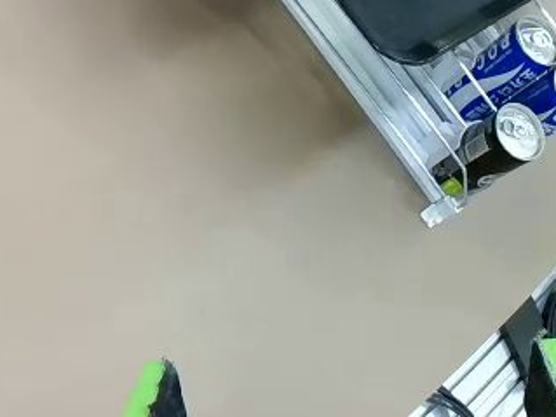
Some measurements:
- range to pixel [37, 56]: 526 millimeters
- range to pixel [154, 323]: 502 millimeters
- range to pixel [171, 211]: 530 millimeters
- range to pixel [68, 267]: 493 millimeters
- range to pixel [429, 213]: 593 millimeters
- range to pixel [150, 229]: 521 millimeters
